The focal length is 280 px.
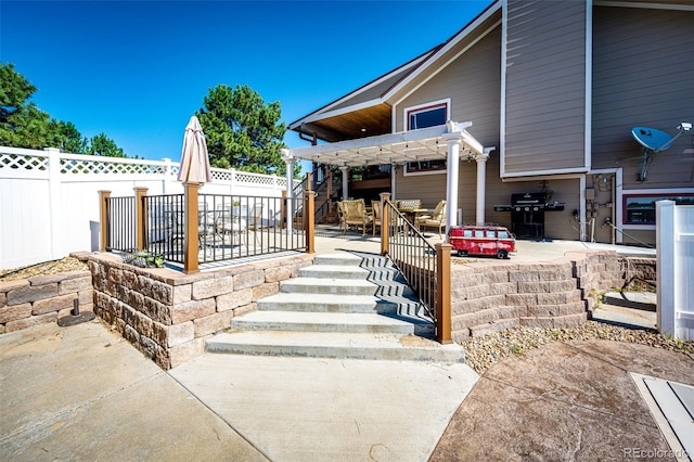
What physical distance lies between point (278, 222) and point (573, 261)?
28.2 ft

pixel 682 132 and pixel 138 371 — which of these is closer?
pixel 138 371

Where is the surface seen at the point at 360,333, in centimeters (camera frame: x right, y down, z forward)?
(16, 122, 333)

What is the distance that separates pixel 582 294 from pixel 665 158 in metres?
4.76

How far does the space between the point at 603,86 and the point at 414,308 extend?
7.75 m

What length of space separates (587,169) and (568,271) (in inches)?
147

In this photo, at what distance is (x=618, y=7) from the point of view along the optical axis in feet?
21.7

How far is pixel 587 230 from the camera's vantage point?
6.95 meters

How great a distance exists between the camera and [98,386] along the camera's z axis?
104 inches

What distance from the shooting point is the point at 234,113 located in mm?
18344

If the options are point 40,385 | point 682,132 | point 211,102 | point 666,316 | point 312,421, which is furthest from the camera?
point 211,102

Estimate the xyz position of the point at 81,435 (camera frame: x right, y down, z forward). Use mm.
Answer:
(-1931, 1489, 2037)

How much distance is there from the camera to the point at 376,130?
12.6 meters

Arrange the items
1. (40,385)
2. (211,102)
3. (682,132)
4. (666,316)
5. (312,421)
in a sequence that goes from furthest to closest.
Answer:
(211,102)
(682,132)
(666,316)
(40,385)
(312,421)

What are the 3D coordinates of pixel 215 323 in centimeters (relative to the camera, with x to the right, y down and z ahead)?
(-157, 110, 332)

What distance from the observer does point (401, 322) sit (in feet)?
11.0

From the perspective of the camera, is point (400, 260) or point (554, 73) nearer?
point (400, 260)

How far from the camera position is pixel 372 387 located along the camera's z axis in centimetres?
254

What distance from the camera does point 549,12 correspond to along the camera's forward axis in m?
6.87

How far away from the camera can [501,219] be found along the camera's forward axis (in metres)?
7.95

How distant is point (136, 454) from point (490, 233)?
4.99 metres

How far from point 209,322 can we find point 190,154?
7.37 feet

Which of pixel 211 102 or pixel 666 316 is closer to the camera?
pixel 666 316
